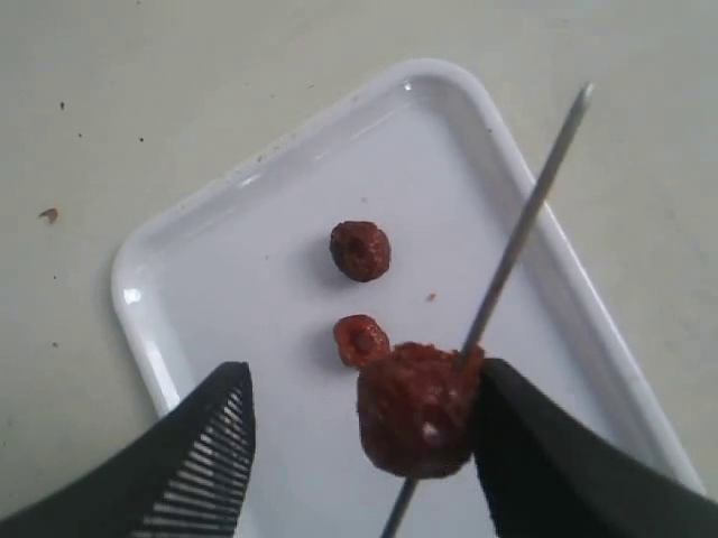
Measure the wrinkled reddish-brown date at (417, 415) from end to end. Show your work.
Real size ≈ 2.5 cm
Endpoints: (413, 477), (422, 344)
Apparent size = √((422 − 413)² + (477 − 344)²) = 133 px
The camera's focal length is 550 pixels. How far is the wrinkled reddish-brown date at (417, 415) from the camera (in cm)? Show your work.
Distance from the camera = focal length × real size / apparent size = 550 × 2.5 / 133 = 10.3 cm
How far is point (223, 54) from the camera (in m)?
0.260
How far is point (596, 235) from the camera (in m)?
0.212
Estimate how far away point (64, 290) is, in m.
0.291
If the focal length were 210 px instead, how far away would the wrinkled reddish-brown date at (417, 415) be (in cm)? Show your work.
Distance from the camera = focal length × real size / apparent size = 210 × 2.5 / 133 = 3.9 cm
